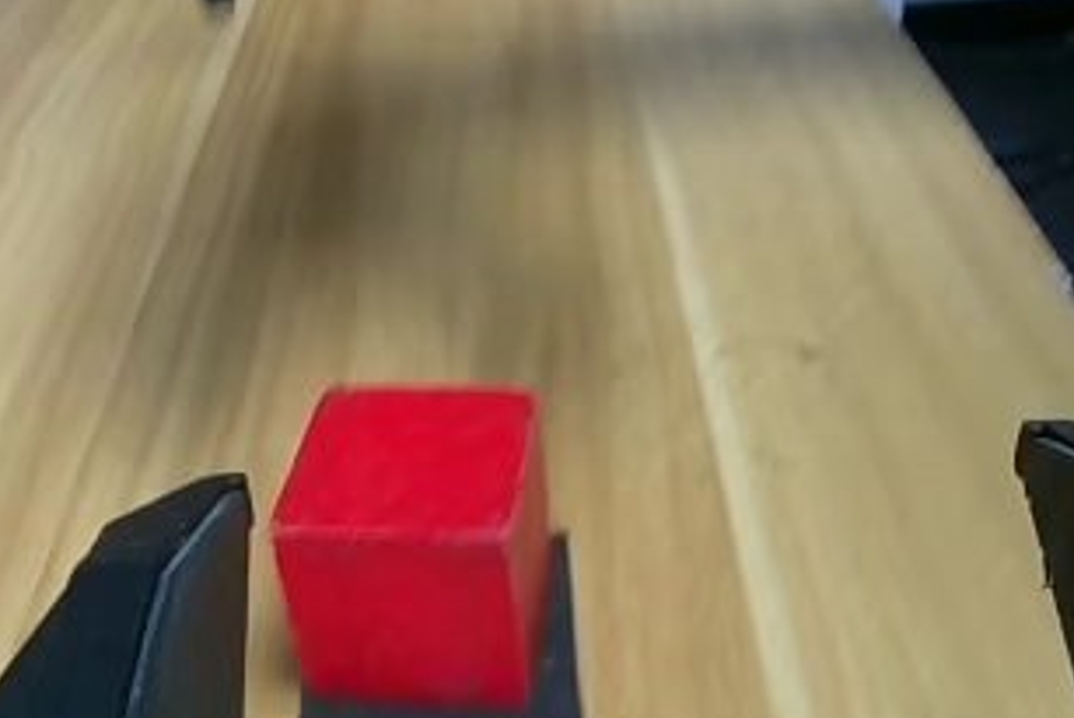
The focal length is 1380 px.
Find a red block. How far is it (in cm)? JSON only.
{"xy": [411, 513], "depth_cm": 21.8}
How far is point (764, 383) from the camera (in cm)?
30.2
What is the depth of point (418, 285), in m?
0.348
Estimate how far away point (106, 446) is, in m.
0.306
